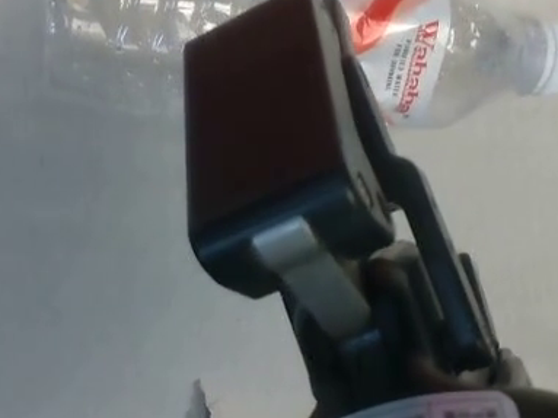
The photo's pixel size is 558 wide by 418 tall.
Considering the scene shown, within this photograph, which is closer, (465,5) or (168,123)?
(465,5)

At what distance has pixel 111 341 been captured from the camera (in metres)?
0.498

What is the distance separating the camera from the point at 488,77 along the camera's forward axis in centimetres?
38.1

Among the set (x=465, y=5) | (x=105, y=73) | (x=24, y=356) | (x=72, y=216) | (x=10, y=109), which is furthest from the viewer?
(x=24, y=356)

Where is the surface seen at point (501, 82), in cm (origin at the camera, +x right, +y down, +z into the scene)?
(9.6, -5.4, 39.1)

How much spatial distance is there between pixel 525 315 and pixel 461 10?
24.4cm

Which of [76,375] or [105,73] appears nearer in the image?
[105,73]

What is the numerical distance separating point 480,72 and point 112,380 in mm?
279

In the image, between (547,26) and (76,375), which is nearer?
(547,26)

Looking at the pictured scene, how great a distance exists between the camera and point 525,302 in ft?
1.759

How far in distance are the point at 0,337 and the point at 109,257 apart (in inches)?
3.17

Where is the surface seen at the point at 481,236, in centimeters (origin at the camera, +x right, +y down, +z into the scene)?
(11.4, 1.6, 49.9)

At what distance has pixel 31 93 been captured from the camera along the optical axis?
15.79 inches

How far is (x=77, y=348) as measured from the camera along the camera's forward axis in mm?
497

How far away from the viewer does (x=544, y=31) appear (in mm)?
390

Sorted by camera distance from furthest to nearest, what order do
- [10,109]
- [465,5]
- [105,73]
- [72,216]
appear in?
[72,216] > [10,109] > [465,5] > [105,73]

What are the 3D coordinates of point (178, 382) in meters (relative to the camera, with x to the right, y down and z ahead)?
(-0.061, 0.104, 0.527)

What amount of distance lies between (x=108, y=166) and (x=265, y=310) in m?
0.132

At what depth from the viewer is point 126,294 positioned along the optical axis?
48.0 centimetres

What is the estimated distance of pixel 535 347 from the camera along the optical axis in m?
0.561

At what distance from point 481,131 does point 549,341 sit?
0.176m

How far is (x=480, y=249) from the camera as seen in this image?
50.4 centimetres

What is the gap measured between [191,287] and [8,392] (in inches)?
5.04
